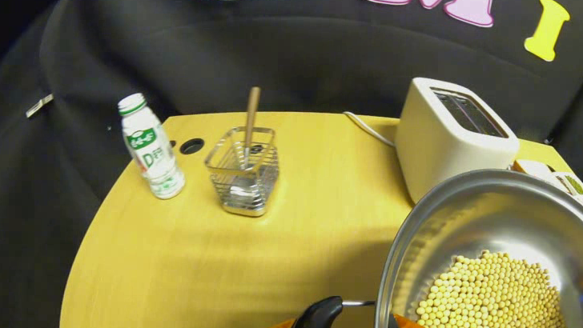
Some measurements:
> The bottle near 150,147 or the steel pot near 494,215, farther from camera?
A. the steel pot
B. the bottle
B. the bottle
> Which of point 311,295 and point 419,57 is the camera farther from?
A. point 419,57
B. point 311,295
A. point 419,57
> Of the two, point 319,102 and point 223,212, which one is farther back?
A. point 319,102
B. point 223,212
A. point 319,102
> Report the depth value at point 249,166.
A. 62.0 inches
B. 30.3 inches
C. 14.8 inches
D. 7.2 inches
C. 14.8 inches
> Who's closer to the camera, point 238,299 or point 287,38?
A. point 287,38
B. point 238,299
B. point 238,299
> Using depth, how far is the steel pot near 494,215 from point 249,166?
A. 8.2 inches
B. 12.6 inches
B. 12.6 inches
> Please compute the straight-line distance between point 223,212 and the bottle near 150,147.
A. 13.3 inches
B. 6.3 inches
B. 6.3 inches
